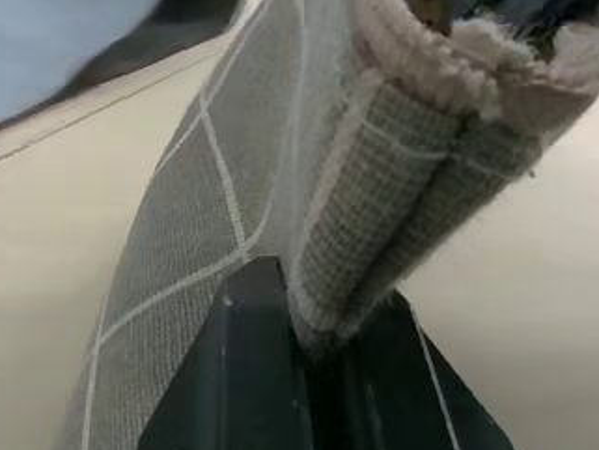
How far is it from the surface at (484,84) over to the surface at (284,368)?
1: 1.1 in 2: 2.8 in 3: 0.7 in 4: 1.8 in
1
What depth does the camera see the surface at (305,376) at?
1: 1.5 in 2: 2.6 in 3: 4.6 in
2
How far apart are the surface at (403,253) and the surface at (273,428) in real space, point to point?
0.8 in.
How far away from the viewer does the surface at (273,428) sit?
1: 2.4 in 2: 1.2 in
1
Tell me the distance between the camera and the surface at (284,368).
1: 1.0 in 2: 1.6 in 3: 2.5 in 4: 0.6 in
3
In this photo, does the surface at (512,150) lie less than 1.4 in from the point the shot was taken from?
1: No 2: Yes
1
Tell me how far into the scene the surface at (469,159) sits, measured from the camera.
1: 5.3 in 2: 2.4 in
2
